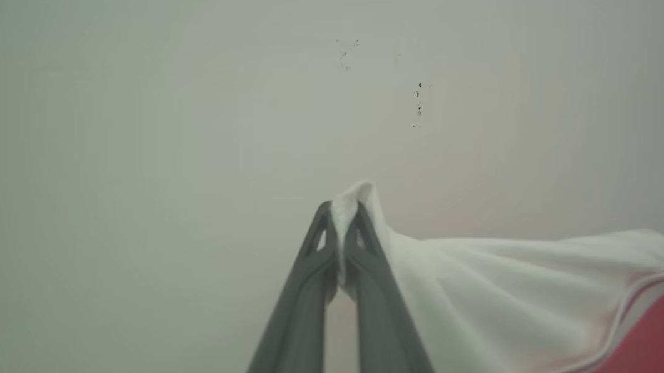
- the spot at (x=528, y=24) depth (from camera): 355 millimetres
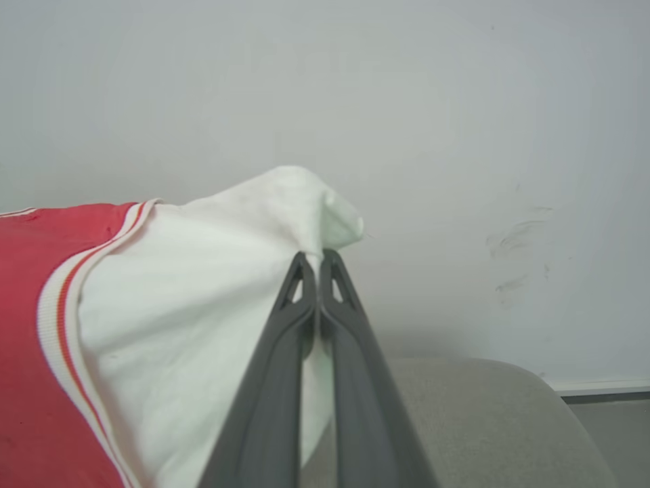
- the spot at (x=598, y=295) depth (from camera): 569 millimetres
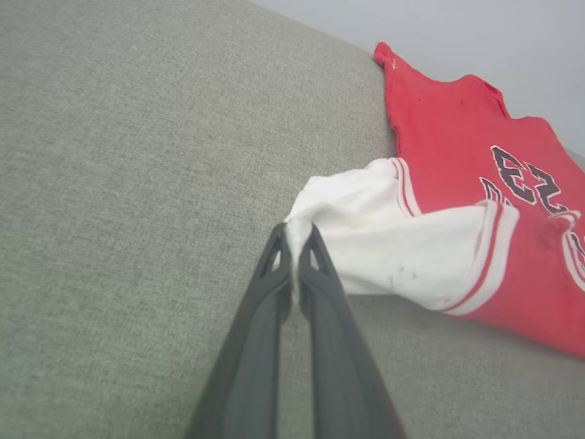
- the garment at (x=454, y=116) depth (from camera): 326 millimetres
